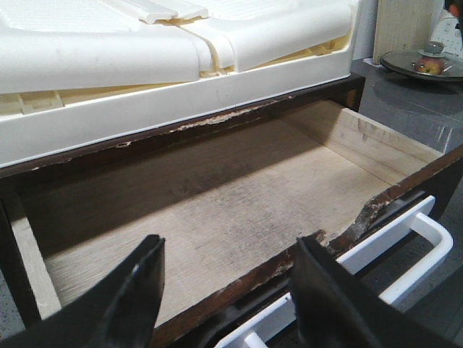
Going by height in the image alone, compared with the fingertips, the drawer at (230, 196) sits higher.
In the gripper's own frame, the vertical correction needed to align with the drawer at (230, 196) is 7.8 centimeters down.
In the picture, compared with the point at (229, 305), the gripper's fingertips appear higher.
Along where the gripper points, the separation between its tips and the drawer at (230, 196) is 20.5 centimeters.
